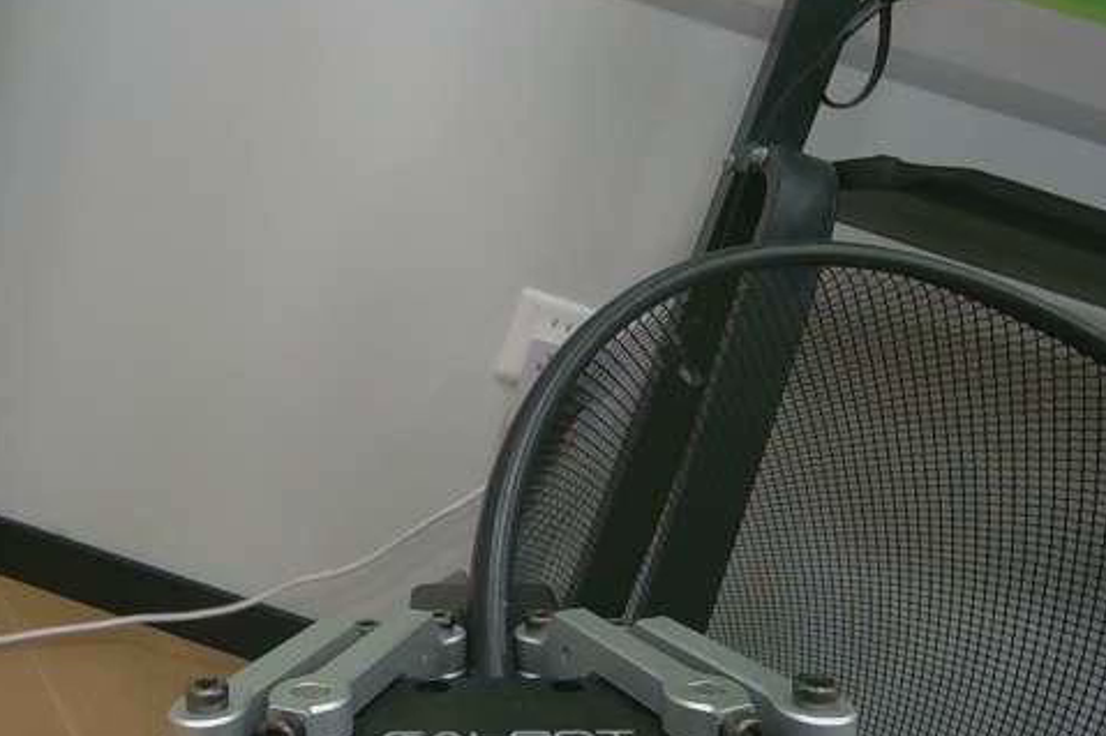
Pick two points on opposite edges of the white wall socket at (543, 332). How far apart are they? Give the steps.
Actual size ≈ 8.3 cm
Edge pixels: (523, 387), (557, 298)
Size in pixels = sqrt((557 - 523)^2 + (387 - 298)^2) = 95 px
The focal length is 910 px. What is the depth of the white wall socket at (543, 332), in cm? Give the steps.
Depth = focal length * actual size / size in pixels = 910 * 8.3 / 95 = 79.5 cm
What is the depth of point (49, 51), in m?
0.806
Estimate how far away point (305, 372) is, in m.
0.842
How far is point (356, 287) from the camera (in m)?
0.822
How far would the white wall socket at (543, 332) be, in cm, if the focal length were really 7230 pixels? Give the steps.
Depth = focal length * actual size / size in pixels = 7230 * 8.3 / 95 = 631.7 cm
